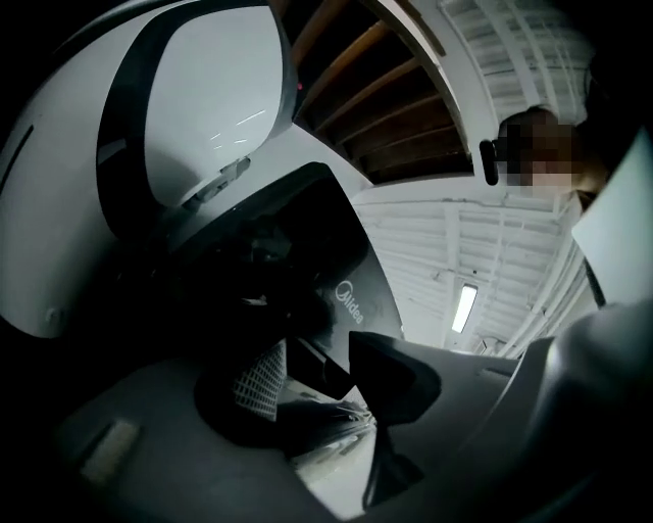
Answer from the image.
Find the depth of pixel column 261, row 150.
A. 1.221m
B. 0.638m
A.
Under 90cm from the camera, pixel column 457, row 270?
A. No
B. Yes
A.
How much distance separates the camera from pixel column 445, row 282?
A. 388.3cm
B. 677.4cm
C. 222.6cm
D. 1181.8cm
C.
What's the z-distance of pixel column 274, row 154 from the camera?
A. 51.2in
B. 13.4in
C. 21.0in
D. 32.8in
A.
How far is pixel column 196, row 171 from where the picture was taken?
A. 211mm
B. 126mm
A.
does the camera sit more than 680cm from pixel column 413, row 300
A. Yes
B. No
B.
